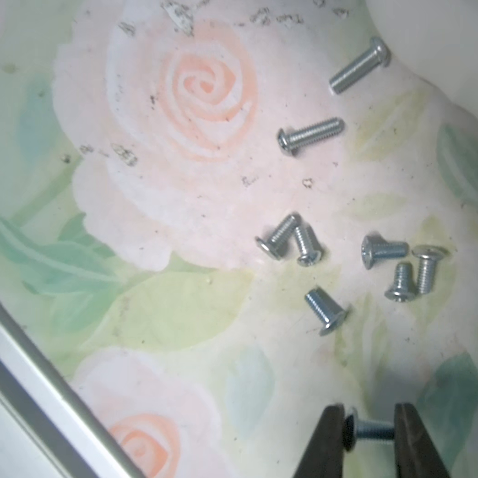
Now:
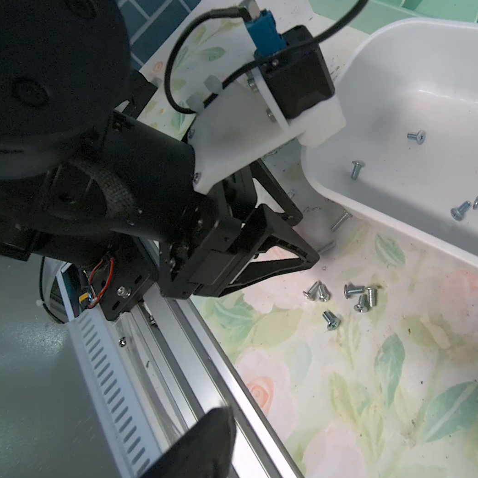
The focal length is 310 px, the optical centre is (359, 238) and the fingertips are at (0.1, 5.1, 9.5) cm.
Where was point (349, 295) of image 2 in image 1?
[373, 260]
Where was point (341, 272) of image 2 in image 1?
[351, 201]
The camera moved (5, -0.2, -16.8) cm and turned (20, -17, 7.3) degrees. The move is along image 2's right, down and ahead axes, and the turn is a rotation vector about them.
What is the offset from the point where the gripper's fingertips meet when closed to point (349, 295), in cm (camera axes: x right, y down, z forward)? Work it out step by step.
Same point in image 1: (373, 260)
Lens distortion: small
Corrected for the turn = (373, 260) rotated by (-20, 17, -7.3) degrees = (487, 373)
Shift in x = 487 - 349 = 138 px
Pixels from centre = 487 - 359 = 128 px
Depth = (focal length * move right - pixels from centre * move ahead) / shift = (310 * 5 - 128 * (-16.8)) / 138 = (1550 - (-2150.4)) / 138 = 3700.4 / 138 = 26.8 cm
Right of the camera: about -0.9 cm
Down from the camera: about 4.6 cm
Offset = (right, down, depth) - fingertips = (-0.9, 4.6, 26.8) - (0.1, 5.1, 9.5) = (-1.0, -0.5, 17.3) cm
Would the fingertips close on that exact spot? no
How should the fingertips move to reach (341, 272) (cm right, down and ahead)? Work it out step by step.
Same point in image 1: (351, 201)
Lens distortion: small
Corrected for the turn = (351, 201) rotated by (-20, 17, -7.3) degrees = (449, 307)
Shift in x = 449 - 341 = 108 px
Pixels from centre = 449 - 359 = 90 px
Depth = (focal length * move right - pixels from centre * move ahead) / shift = (310 * 5 - 90 * (-16.8)) / 108 = (1550 - (-1512)) / 108 = 3062 / 108 = 28.4 cm
Right of the camera: about -1.7 cm
Down from the camera: about 2.9 cm
Offset = (right, down, depth) - fingertips = (-1.7, 2.9, 28.4) - (0.1, 5.1, 9.5) = (-1.8, -2.2, 18.9) cm
Would the fingertips close on that exact spot? no
